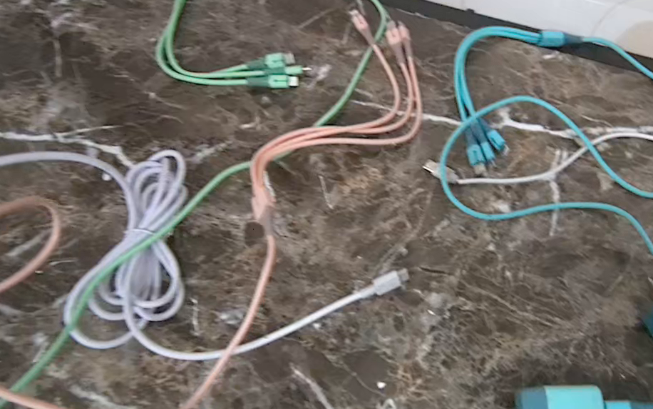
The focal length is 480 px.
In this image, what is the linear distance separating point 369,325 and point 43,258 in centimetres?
22.7

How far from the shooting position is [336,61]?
41.3cm

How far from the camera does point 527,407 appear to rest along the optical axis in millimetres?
239

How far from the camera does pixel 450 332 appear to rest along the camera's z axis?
292 millimetres

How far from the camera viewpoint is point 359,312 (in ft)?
1.022

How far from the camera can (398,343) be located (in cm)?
29.7

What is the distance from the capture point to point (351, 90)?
1.285 ft

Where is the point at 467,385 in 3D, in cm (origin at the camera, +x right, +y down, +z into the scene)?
(8.6, 10.3, 27.6)

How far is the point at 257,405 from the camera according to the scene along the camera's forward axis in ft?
0.987

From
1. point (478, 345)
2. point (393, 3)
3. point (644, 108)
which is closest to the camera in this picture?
point (478, 345)

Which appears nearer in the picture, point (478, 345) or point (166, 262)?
point (478, 345)

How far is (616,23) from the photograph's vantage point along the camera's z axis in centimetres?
37.2

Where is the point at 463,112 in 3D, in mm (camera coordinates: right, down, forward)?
(107, -67, 359)

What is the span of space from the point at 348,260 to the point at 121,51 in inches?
10.63

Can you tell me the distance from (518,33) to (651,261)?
211mm

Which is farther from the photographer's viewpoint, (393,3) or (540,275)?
(393,3)

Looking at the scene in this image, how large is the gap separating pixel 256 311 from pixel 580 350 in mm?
209

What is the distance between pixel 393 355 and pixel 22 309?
24.3 centimetres

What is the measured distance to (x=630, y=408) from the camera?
0.230 metres

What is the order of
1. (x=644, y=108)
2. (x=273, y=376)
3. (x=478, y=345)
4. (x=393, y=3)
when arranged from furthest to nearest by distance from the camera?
(x=393, y=3)
(x=644, y=108)
(x=273, y=376)
(x=478, y=345)

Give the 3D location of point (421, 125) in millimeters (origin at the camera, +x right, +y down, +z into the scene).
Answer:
(76, -57, 367)

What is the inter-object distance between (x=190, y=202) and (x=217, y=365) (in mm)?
108
